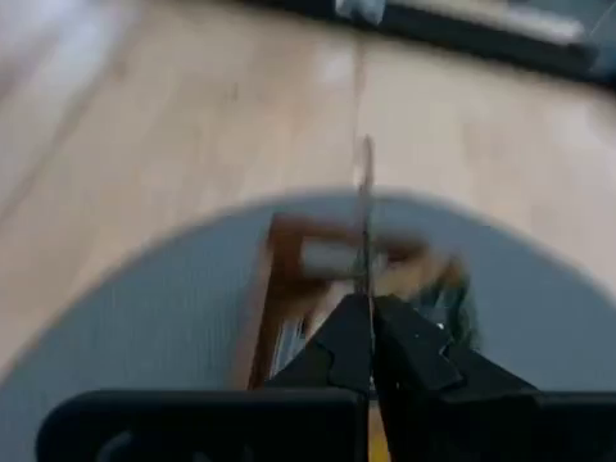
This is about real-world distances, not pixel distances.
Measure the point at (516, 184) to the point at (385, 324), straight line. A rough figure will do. Around 29 centimetres.
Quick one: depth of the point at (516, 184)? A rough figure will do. Around 33 centimetres.
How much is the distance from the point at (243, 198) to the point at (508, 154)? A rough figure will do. Around 24 centimetres.
